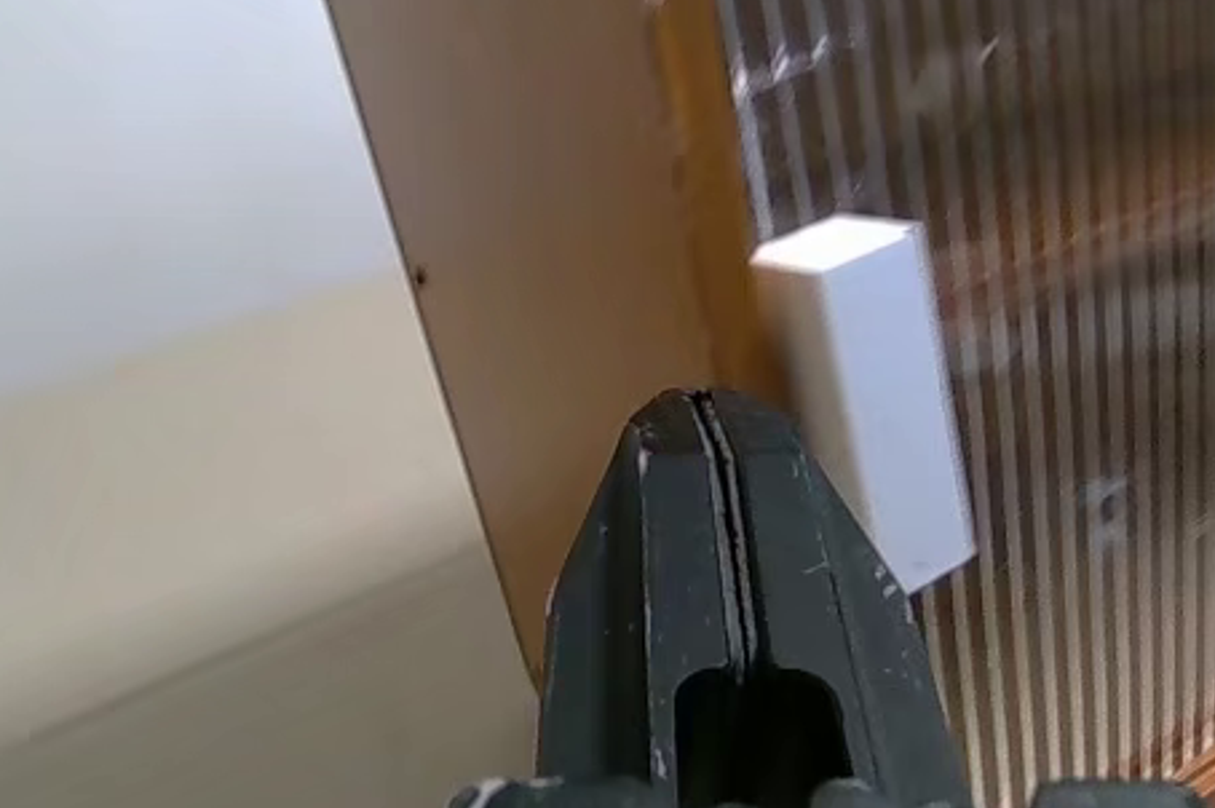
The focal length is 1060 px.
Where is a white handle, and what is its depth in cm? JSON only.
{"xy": [868, 383], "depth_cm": 14.1}
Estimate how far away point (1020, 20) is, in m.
0.159
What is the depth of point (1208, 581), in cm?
22.6
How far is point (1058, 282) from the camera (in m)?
0.178
